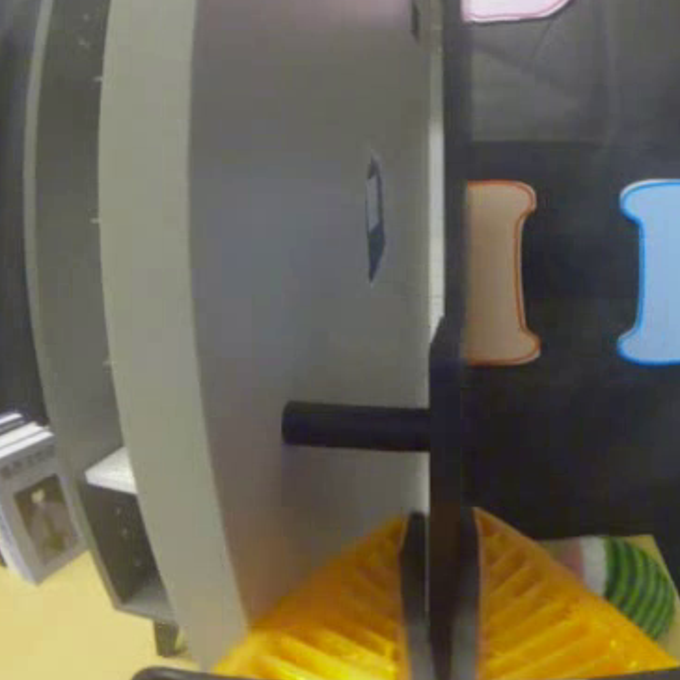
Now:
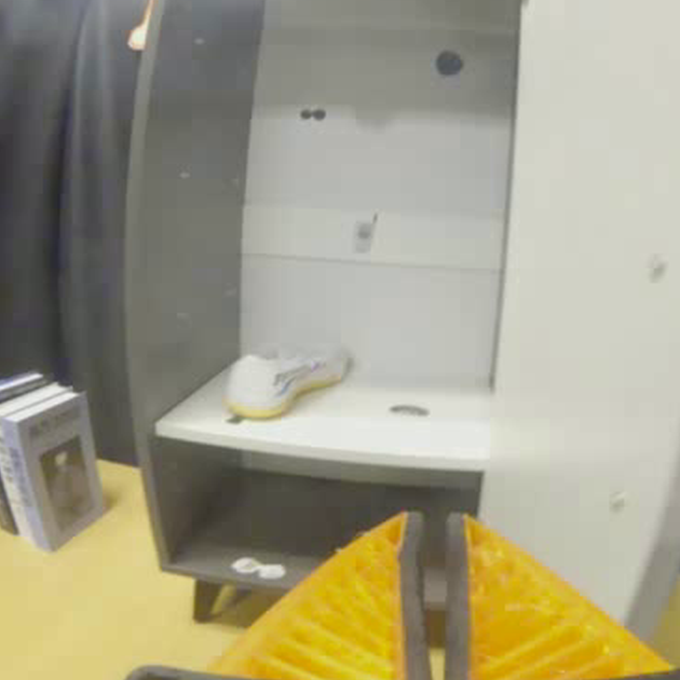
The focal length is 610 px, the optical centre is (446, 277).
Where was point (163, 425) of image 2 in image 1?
[92, 474]
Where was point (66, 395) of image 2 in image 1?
[40, 435]
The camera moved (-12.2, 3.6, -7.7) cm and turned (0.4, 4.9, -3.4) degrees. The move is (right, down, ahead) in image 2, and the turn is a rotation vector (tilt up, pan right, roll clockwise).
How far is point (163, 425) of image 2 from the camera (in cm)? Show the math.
Match in image 1: (92, 474)
Lens distortion: too large to triangulate
Depth ≈ 54.1 cm
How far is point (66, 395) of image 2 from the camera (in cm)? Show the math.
Match in image 1: (40, 435)
Lens distortion: too large to triangulate
Depth ≈ 74.0 cm
